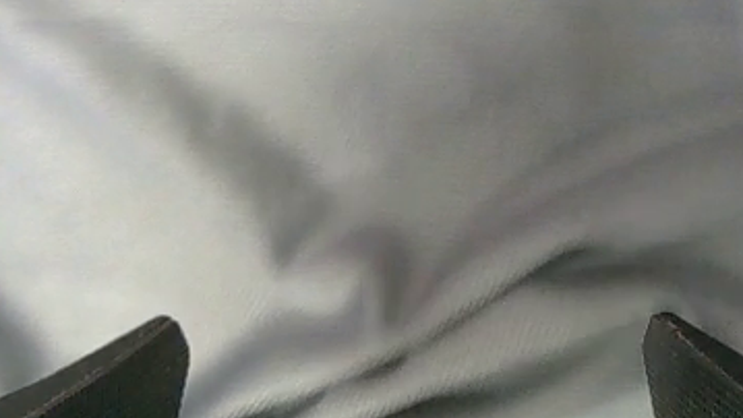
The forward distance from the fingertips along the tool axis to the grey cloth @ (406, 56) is 2 in.
